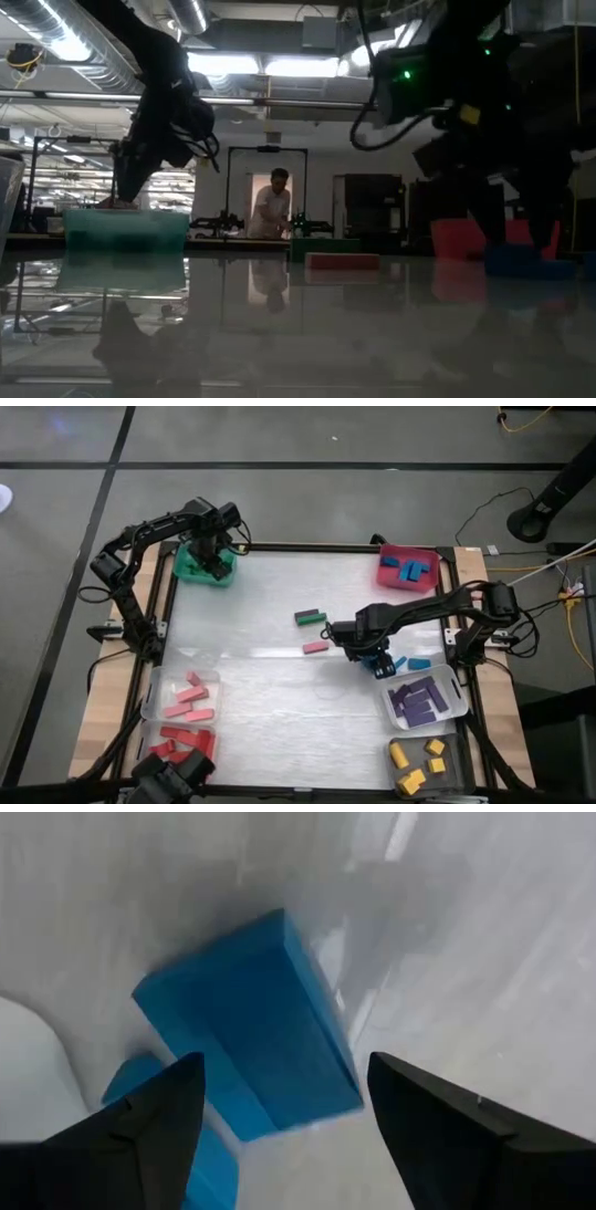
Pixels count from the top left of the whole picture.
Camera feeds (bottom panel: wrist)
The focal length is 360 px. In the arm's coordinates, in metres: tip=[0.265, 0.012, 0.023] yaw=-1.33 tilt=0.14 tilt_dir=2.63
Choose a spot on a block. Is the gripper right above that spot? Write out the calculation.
Block: pixel (248, 1027)
Spot straight below the gripper: (283, 1066)
Gap right in the image ≈ -0.011 m
Gap up in the image ≈ 0.013 m
Image right, in the arm's axes = (cos(yaw), sin(yaw)) = (cos(-1.33), sin(-1.33)) = (0.238, -0.971)
Image up, in the arm's axes = (-sin(yaw), cos(yaw)) = (0.971, 0.238)
Move = gap right * image right + gap up * image up = -0.011 * (0.238, -0.971) + 0.013 * (0.971, 0.238) = (0.010, 0.014) m
Target = tip + move = (0.265, 0.012) + (0.010, 0.014) = (0.275, 0.026) m
Length of the move = sqrt(0.010^2 + 0.014^2) = 0.017 m
Lined up (within 0.02 m)? 0.017 < 0.02, so yes
